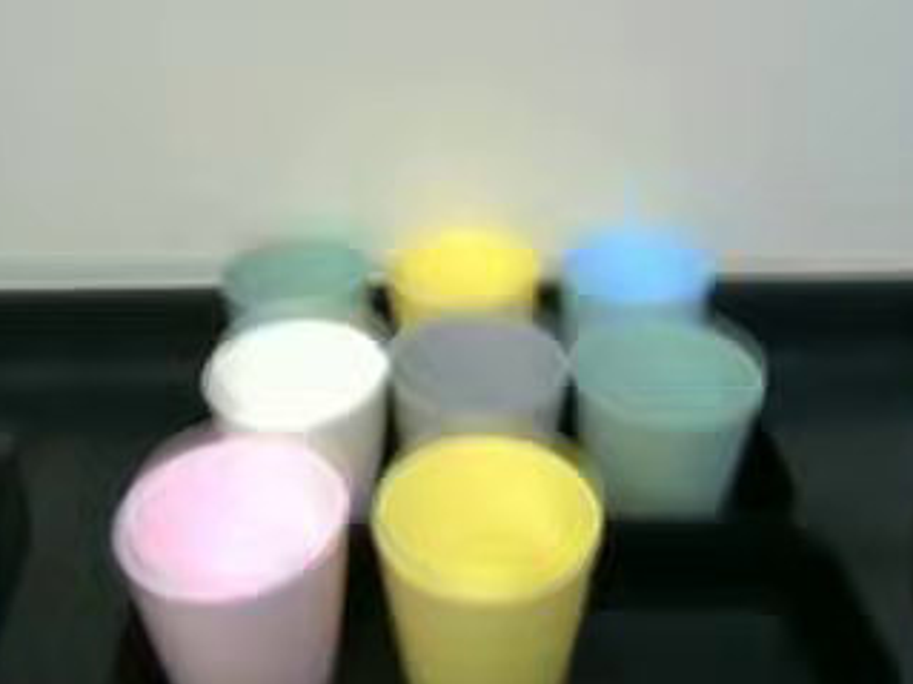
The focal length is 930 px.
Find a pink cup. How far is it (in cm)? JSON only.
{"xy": [227, 533], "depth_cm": 33.4}
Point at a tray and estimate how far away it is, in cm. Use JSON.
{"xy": [731, 642], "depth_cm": 35.6}
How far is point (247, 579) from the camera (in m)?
0.339
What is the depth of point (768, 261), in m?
0.526
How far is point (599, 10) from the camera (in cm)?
47.3
